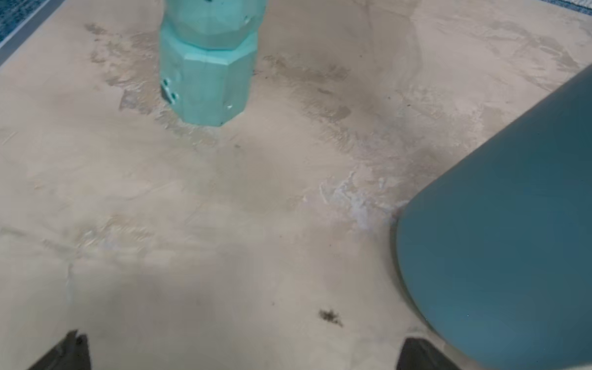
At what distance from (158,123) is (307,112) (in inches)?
4.22

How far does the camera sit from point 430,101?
0.29 meters

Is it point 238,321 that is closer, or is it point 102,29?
point 238,321

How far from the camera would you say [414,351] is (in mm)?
97

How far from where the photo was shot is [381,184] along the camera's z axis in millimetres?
232

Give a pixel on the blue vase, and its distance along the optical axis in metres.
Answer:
(559, 213), 0.127 metres

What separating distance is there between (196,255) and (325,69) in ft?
0.59

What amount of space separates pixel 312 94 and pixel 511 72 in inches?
8.37

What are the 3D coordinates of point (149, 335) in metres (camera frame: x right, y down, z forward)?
(-0.069, 0.066, 0.150)

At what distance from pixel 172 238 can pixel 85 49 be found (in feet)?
0.51

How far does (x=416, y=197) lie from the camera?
203 millimetres

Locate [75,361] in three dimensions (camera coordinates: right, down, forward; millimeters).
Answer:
(-59, 44, 83)

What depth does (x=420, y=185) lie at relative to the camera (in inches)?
9.50

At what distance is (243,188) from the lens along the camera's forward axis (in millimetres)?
201

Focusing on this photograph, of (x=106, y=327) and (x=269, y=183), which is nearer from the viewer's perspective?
(x=106, y=327)

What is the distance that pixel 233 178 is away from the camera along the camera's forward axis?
0.666 feet

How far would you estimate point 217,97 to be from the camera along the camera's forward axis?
7.77 inches

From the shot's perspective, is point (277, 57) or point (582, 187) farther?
point (277, 57)
